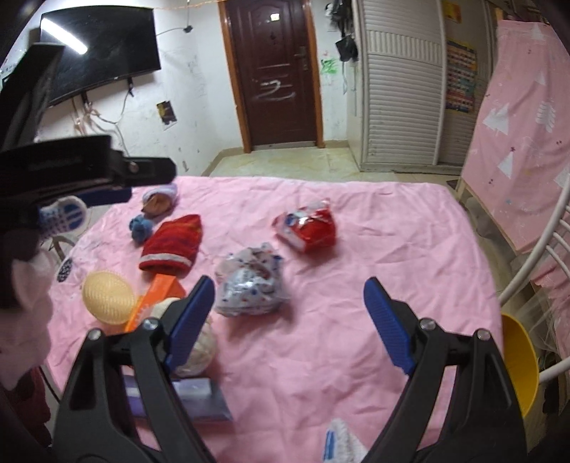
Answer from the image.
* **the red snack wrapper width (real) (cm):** 5.3
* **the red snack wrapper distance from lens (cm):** 19.4
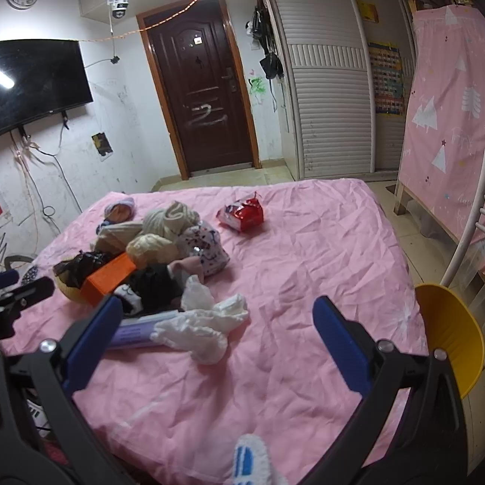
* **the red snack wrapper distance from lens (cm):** 27.8
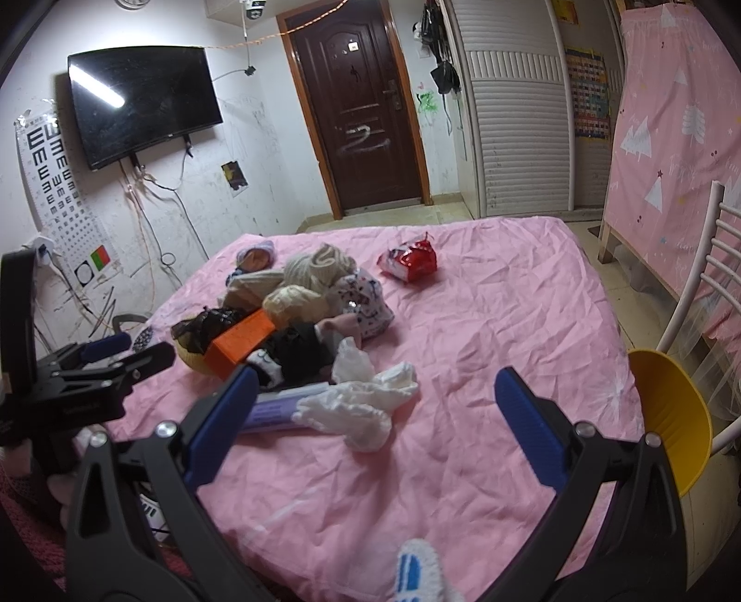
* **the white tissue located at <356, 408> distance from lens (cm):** 13.3
